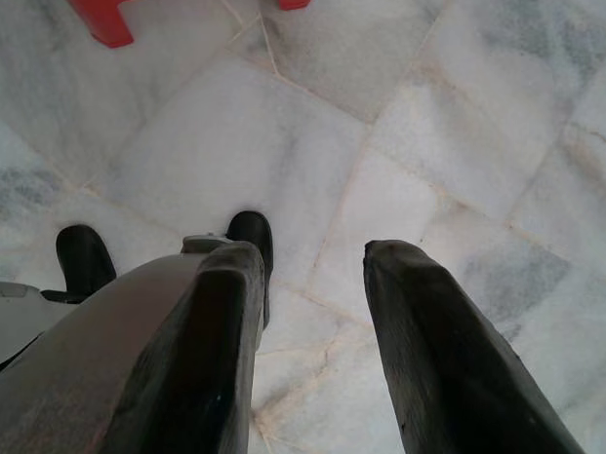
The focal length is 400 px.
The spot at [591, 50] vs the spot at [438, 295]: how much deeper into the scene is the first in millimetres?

Approximately 569 mm

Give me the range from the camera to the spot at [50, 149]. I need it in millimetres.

Approximately 592 mm

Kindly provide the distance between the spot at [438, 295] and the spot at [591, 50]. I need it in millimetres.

Approximately 784 mm

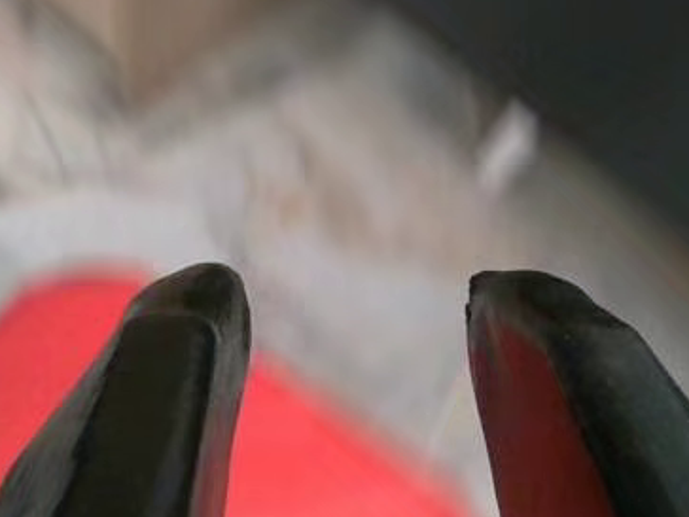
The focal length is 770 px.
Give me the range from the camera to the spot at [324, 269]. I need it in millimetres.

Approximately 861 mm

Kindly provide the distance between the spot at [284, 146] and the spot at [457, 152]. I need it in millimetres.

Approximately 224 mm

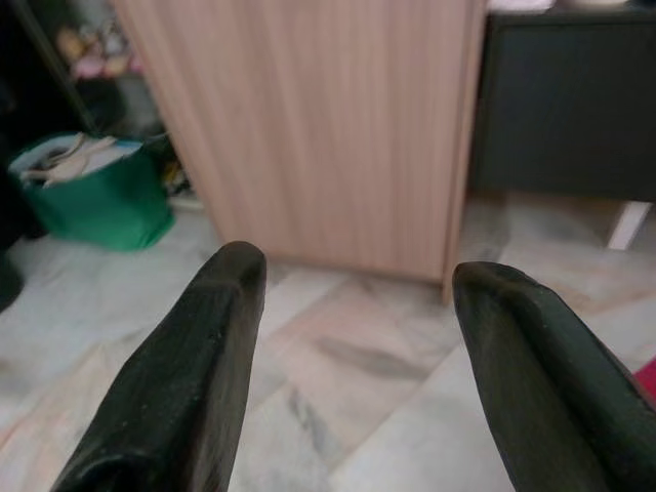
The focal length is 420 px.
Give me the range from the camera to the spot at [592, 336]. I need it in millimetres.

Approximately 66 mm

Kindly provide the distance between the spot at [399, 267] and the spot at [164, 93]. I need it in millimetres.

Approximately 579 mm

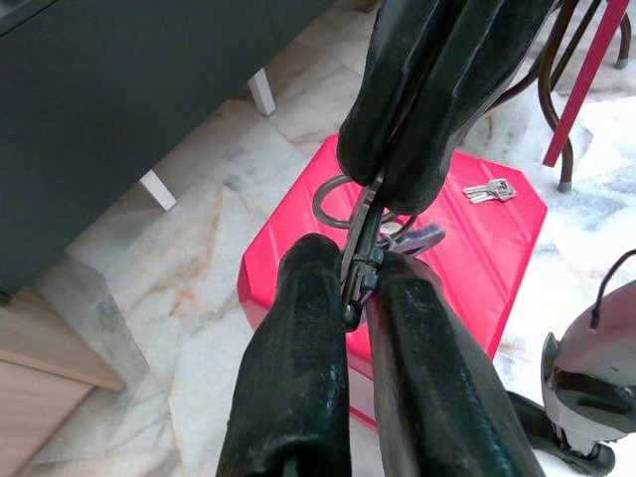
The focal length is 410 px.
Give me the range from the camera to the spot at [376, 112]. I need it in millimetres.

Approximately 81 mm

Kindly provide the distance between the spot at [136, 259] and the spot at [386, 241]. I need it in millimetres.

Approximately 973 mm

